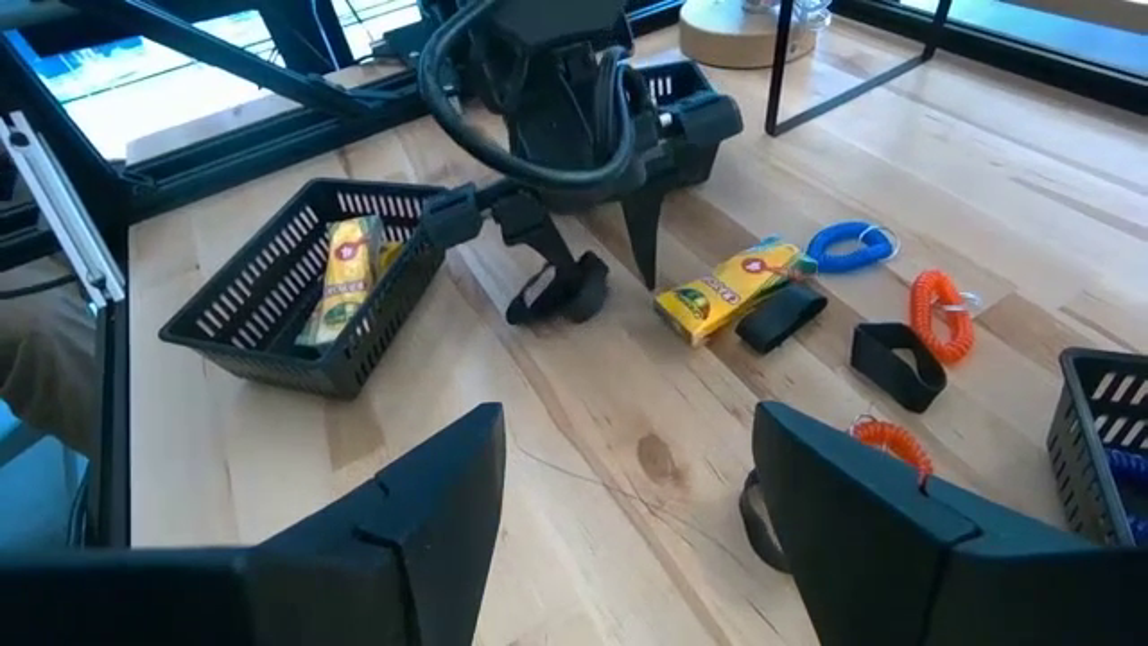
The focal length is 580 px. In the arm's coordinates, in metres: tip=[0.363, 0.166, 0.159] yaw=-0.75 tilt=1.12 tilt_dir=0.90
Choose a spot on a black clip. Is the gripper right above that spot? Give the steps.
Black clip: pixel (556, 291)
Going straight down, the gripper lands: below the picture
Error right in the picture ≈ -0.057 m
Error up in the picture ≈ 0.202 m
Picture right, in the arm's axes = (cos(yaw), sin(yaw)) = (cos(-0.75), sin(-0.75)) = (0.732, -0.682)
Picture up, in the arm's axes = (-sin(yaw), cos(yaw)) = (0.682, 0.732)
Move = error right × picture right + error up × picture up = -0.057 × (0.732, -0.682) + 0.202 × (0.682, 0.732) = (0.096, 0.187) m
Goal = tip + move = (0.363, 0.166) + (0.096, 0.187) = (0.459, 0.353) m
Distance to move = √(0.096² + 0.187²) = 0.210 m
Lined up (within 0.02 m)? 0.210 ≥ 0.02, so no
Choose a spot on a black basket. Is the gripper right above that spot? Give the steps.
Black basket: pixel (216, 323)
Going straight down, the gripper lands: below the picture
Error right in the picture ≈ -0.257 m
Error up in the picture ≈ 0.175 m
Picture right, in the arm's axes = (cos(yaw), sin(yaw)) = (cos(-0.75), sin(-0.75)) = (0.732, -0.682)
Picture up, in the arm's axes = (-sin(yaw), cos(yaw)) = (0.682, 0.732)
Move = error right × picture right + error up × picture up = -0.257 × (0.732, -0.682) + 0.175 × (0.682, 0.732) = (-0.069, 0.303) m
Goal = tip + move = (0.363, 0.166) + (-0.069, 0.303) = (0.294, 0.469) m
Distance to move = √((-0.069)² + 0.303²) = 0.311 m
Lined up (within 0.02 m)? 0.311 ≥ 0.02, so no
